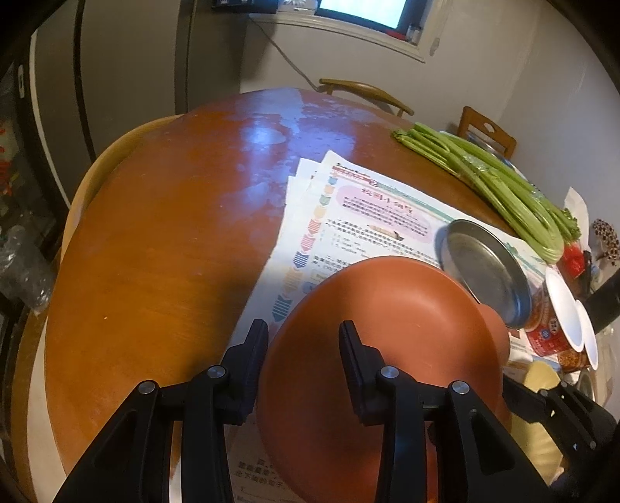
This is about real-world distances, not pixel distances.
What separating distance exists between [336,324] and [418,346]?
5.8 cm

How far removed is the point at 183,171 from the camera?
20.7 centimetres

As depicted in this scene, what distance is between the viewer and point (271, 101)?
15.24 inches

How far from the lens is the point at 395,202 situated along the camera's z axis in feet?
0.798

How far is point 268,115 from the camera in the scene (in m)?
0.334

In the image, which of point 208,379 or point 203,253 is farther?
point 203,253

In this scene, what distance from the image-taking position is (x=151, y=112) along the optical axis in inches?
20.86

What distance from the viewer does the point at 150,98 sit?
1.610 ft

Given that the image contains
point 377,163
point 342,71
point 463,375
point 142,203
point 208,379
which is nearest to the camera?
point 208,379

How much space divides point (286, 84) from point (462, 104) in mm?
1011

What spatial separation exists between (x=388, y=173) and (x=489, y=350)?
0.806ft

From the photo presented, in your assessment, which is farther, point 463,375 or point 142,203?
point 142,203

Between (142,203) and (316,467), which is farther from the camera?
(142,203)

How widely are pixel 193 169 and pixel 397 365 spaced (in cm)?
24.8

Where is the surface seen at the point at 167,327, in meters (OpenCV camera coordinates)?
(-0.081, 0.037, 0.120)

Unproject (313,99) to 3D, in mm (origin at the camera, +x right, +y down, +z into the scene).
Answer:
(18, -380, 455)

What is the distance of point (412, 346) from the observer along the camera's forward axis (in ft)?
0.444

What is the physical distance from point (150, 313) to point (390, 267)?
15.4 cm

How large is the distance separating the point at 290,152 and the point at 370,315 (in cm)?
21.4

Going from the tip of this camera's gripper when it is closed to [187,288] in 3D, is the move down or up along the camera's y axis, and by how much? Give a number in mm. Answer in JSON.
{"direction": "up", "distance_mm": 20}

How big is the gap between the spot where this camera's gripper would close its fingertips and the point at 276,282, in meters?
0.038

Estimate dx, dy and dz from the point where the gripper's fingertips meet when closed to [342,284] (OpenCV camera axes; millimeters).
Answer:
(21, -23, 5)

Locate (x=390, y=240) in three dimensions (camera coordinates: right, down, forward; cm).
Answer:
(7.5, -2.1, 20.3)

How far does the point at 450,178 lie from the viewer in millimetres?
348

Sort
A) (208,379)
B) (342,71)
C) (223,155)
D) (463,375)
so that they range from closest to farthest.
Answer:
(208,379) < (463,375) < (223,155) < (342,71)

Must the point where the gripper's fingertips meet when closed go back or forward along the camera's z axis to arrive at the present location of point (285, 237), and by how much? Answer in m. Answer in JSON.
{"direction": "forward", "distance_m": 0.048}

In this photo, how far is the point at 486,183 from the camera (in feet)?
1.021
